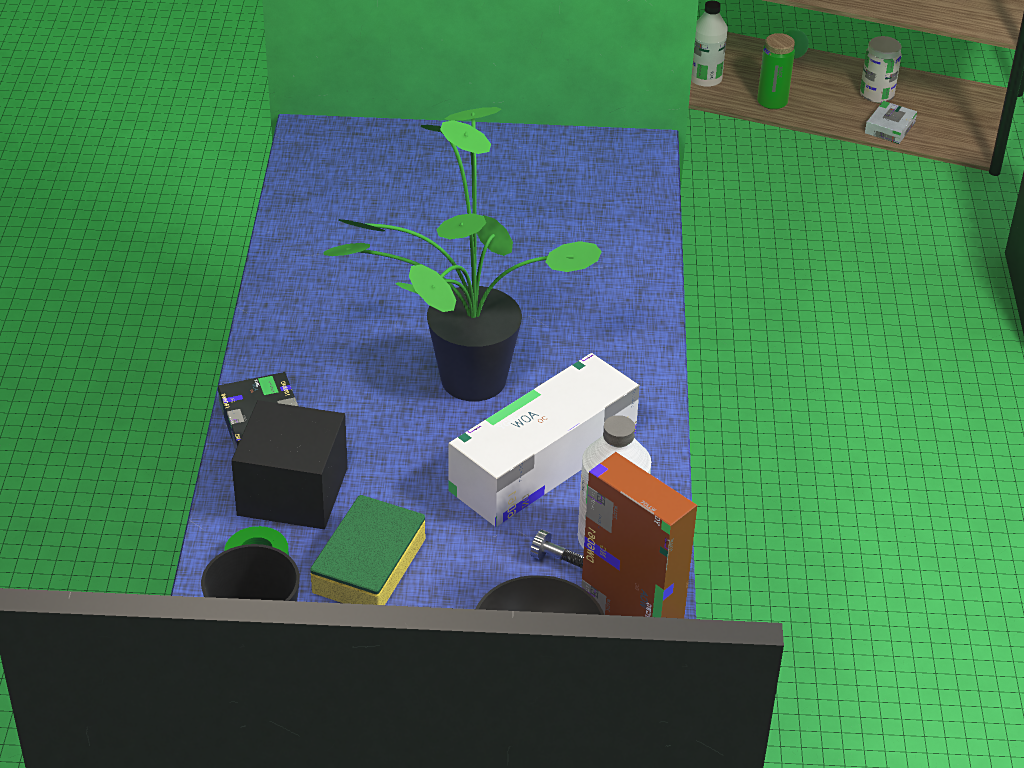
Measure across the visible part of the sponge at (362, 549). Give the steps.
Real size ≈ 7.9 cm
Opposite edges: (334, 532), (402, 574)
Size in pixels = √((402 - 334)² + (574 - 532)²) = 80 px
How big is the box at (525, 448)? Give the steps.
Real size ≈ 22.0 cm
Opposite edges: (455, 495), (630, 379)
Size in pixels = √((630 - 455)² + (495 - 379)²) = 210 px
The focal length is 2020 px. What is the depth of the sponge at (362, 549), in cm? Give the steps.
Distance = focal length · real size / size in pixels = 2020 · 7.9 / 80 = 199.5 cm
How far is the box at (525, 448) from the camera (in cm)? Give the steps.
Distance = focal length · real size / size in pixels = 2020 · 22.0 / 210 = 211.6 cm
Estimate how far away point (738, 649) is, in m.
1.346
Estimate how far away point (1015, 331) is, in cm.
344.4
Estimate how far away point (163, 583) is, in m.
2.971
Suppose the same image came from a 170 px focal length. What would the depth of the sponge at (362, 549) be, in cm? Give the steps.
Distance = focal length · real size / size in pixels = 170 · 7.9 / 80 = 16.8 cm
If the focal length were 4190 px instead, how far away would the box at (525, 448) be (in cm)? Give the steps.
Distance = focal length · real size / size in pixels = 4190 · 22.0 / 210 = 439.0 cm
